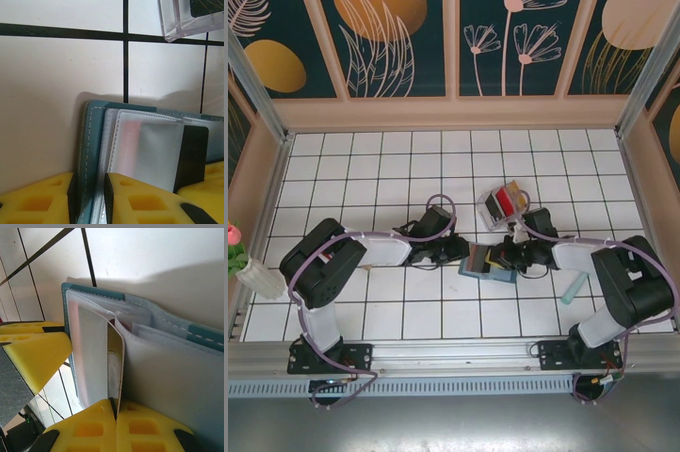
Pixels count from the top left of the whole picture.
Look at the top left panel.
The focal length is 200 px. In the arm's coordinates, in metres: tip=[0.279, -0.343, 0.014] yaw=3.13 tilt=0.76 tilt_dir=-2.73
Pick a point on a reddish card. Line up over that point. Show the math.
Reddish card: pixel (129, 149)
Where the gripper would land: (91, 181)
Error right in the image ≈ 0.019 m
Error up in the image ≈ 0.014 m
Image right, in the arm's axes = (cos(yaw), sin(yaw)) = (cos(3.13), sin(3.13)) = (-1.000, 0.012)
Image up, in the arm's axes = (-sin(yaw), cos(yaw)) = (-0.012, -1.000)
Move = error right × image right + error up × image up = 0.019 × (-1.000, 0.012) + 0.014 × (-0.012, -1.000) = (-0.019, -0.014) m
Goal = tip + move = (0.279, -0.343) + (-0.019, -0.014) = (0.260, -0.357) m
Distance to move = √((-0.019)² + (-0.014)²) = 0.024 m
Already lined up (within 0.02 m)? 0.024 ≥ 0.02, so no
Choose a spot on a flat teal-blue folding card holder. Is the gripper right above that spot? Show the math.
Flat teal-blue folding card holder: pixel (91, 128)
Where the gripper would land: (91, 181)
Error right in the image ≈ 0.000 m
Error up in the image ≈ 0.027 m
Image right, in the arm's axes = (cos(yaw), sin(yaw)) = (cos(3.13), sin(3.13)) = (-1.000, 0.012)
Image up, in the arm's axes = (-sin(yaw), cos(yaw)) = (-0.012, -1.000)
Move = error right × image right + error up × image up = 0.000 × (-1.000, 0.012) + 0.027 × (-0.012, -1.000) = (0.000, -0.027) m
Goal = tip + move = (0.279, -0.343) + (0.000, -0.027) = (0.279, -0.370) m
Distance to move = √(0.000² + (-0.027)²) = 0.027 m
Lined up (within 0.02 m)? 0.027 ≥ 0.02, so no
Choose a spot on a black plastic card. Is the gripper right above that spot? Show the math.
Black plastic card: pixel (194, 153)
Where the gripper would land: (91, 181)
Error right in the image ≈ 0.069 m
Error up in the image ≈ 0.002 m
Image right, in the arm's axes = (cos(yaw), sin(yaw)) = (cos(3.13), sin(3.13)) = (-1.000, 0.012)
Image up, in the arm's axes = (-sin(yaw), cos(yaw)) = (-0.012, -1.000)
Move = error right × image right + error up × image up = 0.069 × (-1.000, 0.012) + 0.002 × (-0.012, -1.000) = (-0.069, -0.001) m
Goal = tip + move = (0.279, -0.343) + (-0.069, -0.001) = (0.210, -0.344) m
Distance to move = √((-0.069)² + (-0.001)²) = 0.069 m
Lined up (within 0.02 m)? 0.069 ≥ 0.02, so no
